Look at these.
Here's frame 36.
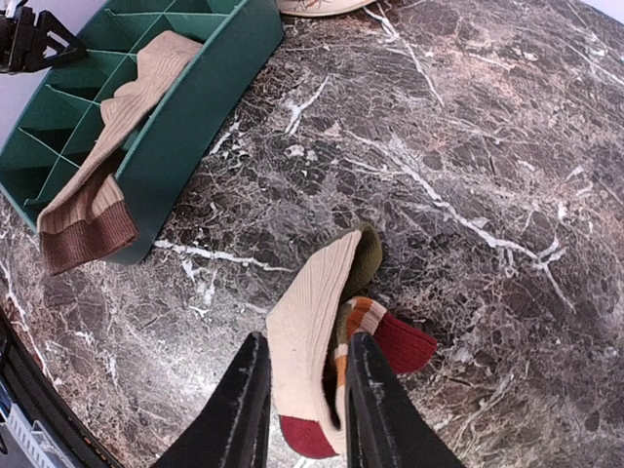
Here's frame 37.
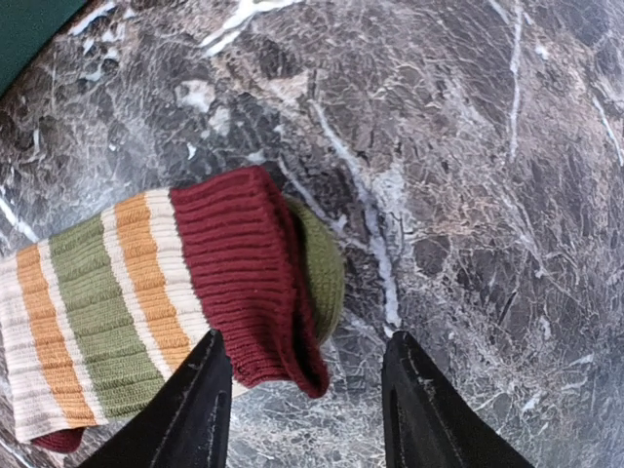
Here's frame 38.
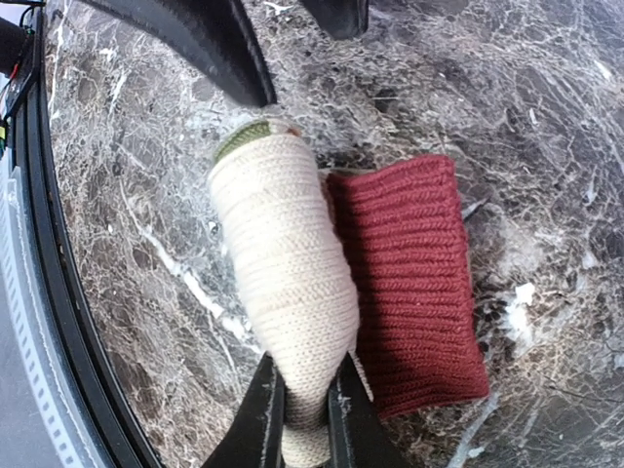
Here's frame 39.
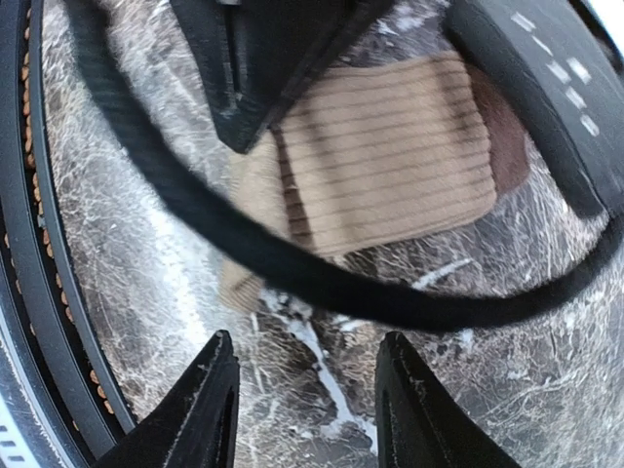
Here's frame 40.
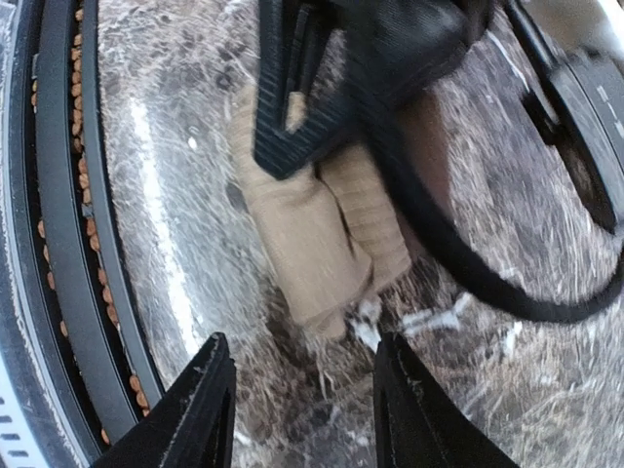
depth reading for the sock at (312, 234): 116 mm
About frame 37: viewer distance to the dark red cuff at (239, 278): 97 mm
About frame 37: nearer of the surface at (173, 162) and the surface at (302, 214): the surface at (302, 214)
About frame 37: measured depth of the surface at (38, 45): 103 mm
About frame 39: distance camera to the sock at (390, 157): 137 mm
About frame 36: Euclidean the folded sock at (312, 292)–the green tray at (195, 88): 174 mm
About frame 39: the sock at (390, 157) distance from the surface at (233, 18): 85 mm
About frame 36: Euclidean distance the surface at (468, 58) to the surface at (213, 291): 310 mm
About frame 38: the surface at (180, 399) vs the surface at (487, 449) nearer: the surface at (487, 449)
